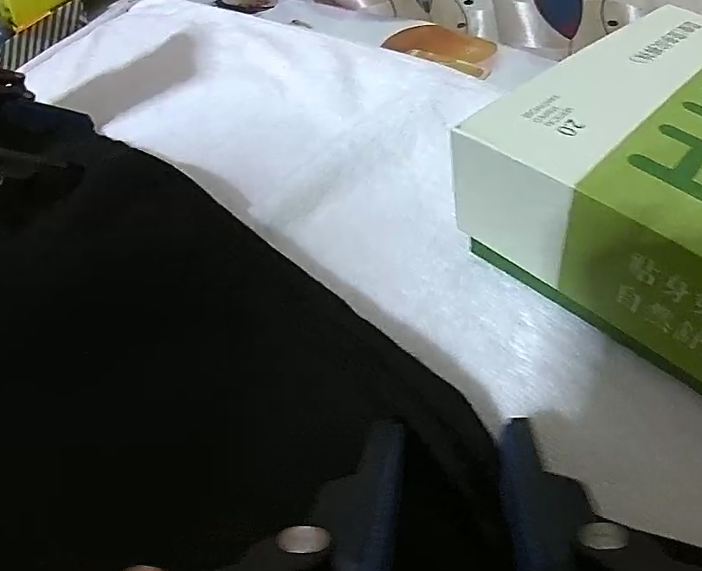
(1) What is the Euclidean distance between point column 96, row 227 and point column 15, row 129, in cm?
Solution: 11.0 centimeters.
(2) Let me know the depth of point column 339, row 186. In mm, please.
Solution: 193 millimeters.
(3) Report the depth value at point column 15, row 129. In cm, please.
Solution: 23.1 centimeters.
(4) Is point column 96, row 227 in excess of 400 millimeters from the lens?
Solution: No.
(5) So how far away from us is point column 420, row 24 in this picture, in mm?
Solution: 290 millimeters.
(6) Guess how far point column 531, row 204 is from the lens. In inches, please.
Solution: 4.8 inches.
